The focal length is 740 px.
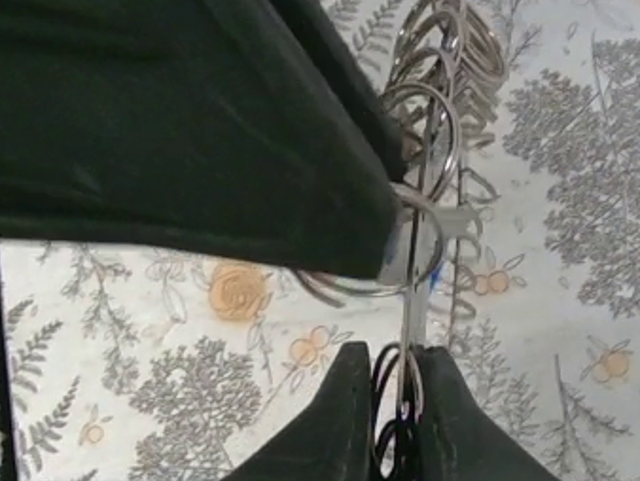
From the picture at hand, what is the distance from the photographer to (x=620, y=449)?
28.8cm

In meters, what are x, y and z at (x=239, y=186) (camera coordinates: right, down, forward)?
(-0.008, -0.006, 0.080)

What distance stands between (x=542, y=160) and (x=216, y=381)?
0.177 metres

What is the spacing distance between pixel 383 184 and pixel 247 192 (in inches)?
0.64

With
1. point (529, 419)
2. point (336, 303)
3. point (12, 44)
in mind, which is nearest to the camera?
point (12, 44)

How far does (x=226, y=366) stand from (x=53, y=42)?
27.5cm

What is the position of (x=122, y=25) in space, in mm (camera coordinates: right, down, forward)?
(-18, -20, 72)

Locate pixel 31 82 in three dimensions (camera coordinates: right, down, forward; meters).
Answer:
(-0.028, -0.015, 0.075)

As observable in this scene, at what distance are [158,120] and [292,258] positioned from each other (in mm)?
21

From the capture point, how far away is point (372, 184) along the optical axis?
84mm

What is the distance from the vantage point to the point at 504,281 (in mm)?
318

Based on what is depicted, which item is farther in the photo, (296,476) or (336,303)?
(336,303)

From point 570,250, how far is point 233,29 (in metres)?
0.272

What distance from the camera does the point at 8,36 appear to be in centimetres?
7.3

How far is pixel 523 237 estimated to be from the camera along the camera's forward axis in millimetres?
322

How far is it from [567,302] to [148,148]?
0.869ft

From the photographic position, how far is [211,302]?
0.347 metres

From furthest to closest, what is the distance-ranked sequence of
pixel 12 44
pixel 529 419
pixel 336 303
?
pixel 336 303
pixel 529 419
pixel 12 44

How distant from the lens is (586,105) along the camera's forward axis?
33.3 cm

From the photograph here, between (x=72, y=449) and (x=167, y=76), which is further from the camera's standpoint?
(x=72, y=449)

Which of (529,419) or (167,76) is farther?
(529,419)

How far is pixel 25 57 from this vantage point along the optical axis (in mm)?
74

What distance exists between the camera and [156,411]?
0.338 meters
